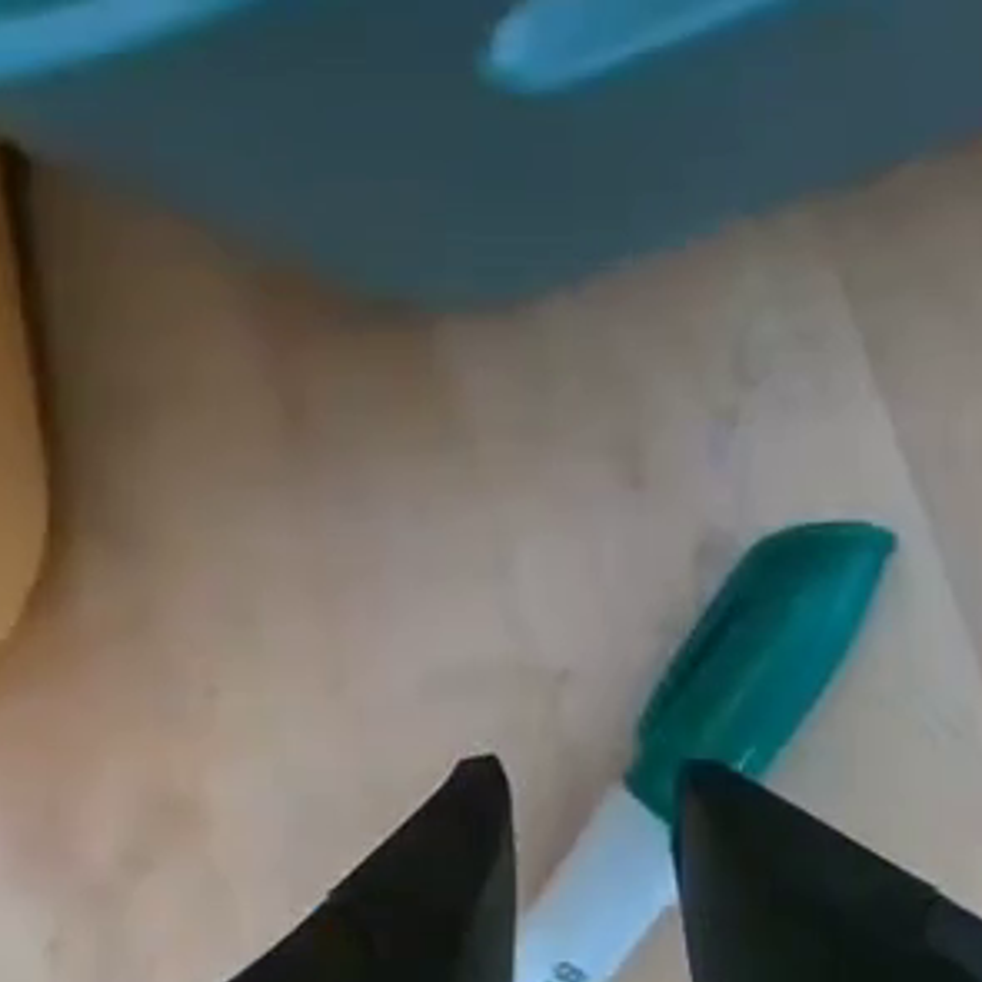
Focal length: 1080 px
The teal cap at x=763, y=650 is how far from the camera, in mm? 119
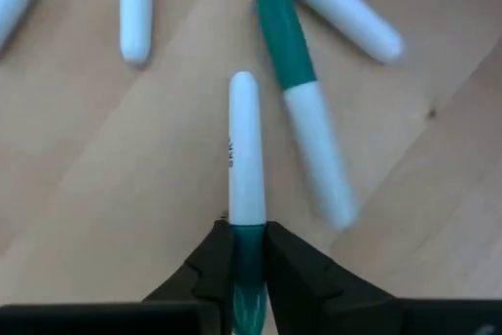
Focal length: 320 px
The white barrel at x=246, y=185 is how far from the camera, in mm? 95
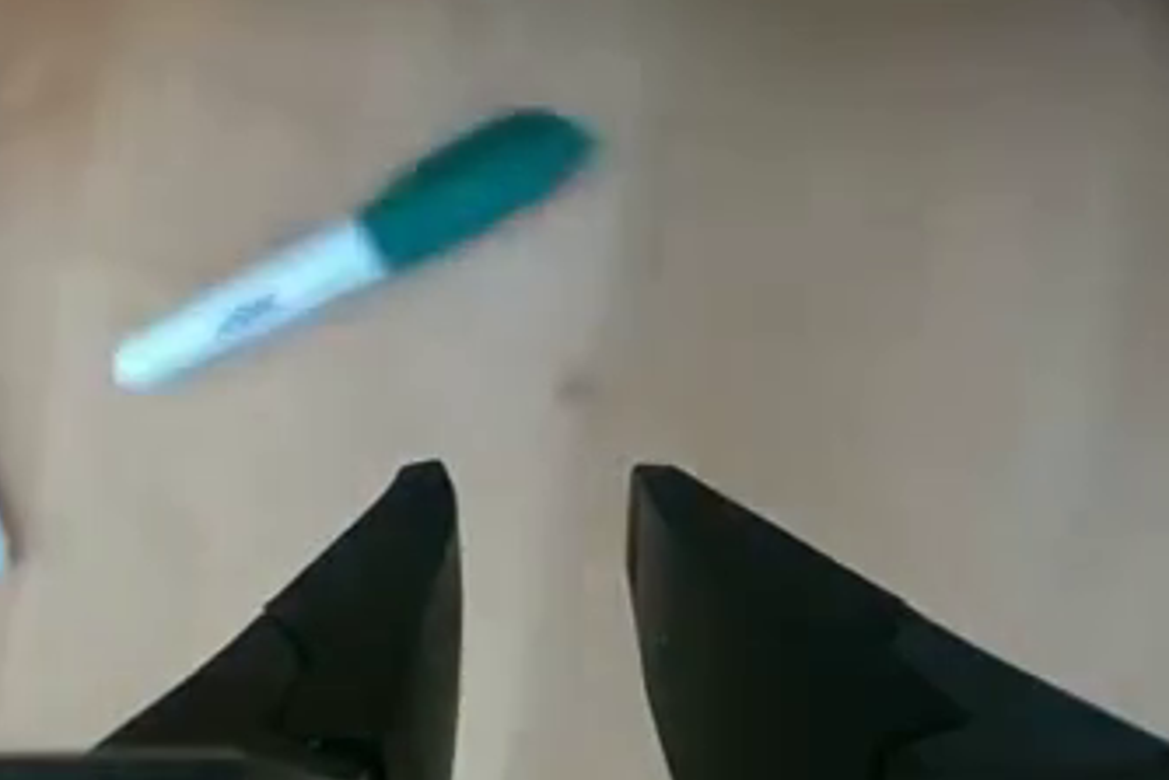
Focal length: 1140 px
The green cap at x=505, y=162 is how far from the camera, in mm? 183
